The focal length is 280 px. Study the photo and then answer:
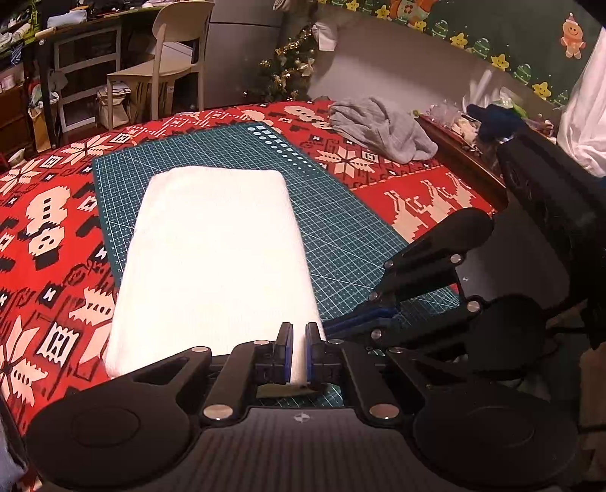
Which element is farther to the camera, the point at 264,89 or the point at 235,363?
the point at 264,89

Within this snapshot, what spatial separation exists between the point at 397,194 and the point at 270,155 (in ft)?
0.641

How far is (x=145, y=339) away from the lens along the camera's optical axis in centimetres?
14.3

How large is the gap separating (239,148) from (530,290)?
15.30 inches

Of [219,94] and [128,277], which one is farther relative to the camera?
[219,94]

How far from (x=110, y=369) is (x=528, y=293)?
9.36 inches

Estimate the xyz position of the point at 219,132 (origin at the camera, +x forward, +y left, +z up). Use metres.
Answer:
(0.405, 0.134, 0.213)

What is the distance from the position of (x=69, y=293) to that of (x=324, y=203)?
293 mm

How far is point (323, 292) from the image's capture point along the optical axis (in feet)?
0.821

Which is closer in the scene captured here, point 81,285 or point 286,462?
point 286,462

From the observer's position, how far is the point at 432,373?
0.081 meters

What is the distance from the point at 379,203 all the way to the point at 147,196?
288mm

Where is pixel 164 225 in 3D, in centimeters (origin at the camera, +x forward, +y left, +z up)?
(19.7, 10.6, 3.0)

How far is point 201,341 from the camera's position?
15.2 cm

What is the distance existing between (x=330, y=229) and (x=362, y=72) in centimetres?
134.8

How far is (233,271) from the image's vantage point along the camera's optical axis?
0.188m

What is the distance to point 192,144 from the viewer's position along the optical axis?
0.368 m

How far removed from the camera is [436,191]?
440 millimetres

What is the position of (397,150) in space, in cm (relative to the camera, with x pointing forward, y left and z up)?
(47.2, -17.7, 21.1)

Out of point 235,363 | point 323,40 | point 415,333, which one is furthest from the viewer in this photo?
point 323,40

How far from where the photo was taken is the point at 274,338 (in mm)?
163

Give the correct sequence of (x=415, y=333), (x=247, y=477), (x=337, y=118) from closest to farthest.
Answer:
(x=247, y=477)
(x=415, y=333)
(x=337, y=118)

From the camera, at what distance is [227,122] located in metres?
0.443
